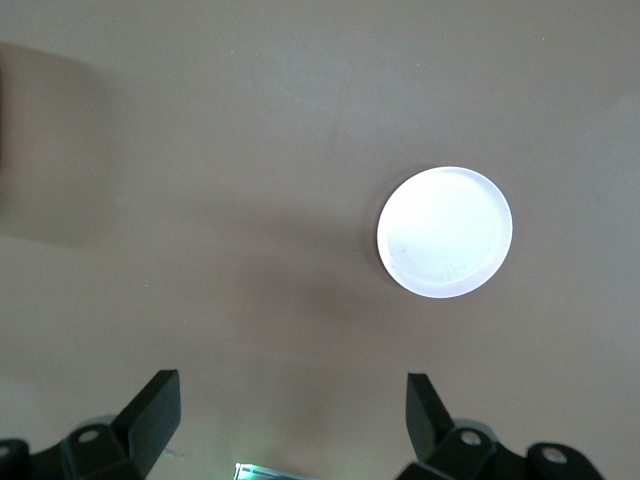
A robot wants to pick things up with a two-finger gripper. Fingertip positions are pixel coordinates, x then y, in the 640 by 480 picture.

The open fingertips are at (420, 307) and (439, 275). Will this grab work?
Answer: Yes

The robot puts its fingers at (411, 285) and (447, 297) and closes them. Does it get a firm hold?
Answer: No

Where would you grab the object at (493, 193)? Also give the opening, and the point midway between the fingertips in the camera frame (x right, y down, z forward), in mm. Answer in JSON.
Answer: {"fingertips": [[456, 200], [460, 150]], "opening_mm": 67, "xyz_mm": [185, -90, 526]}

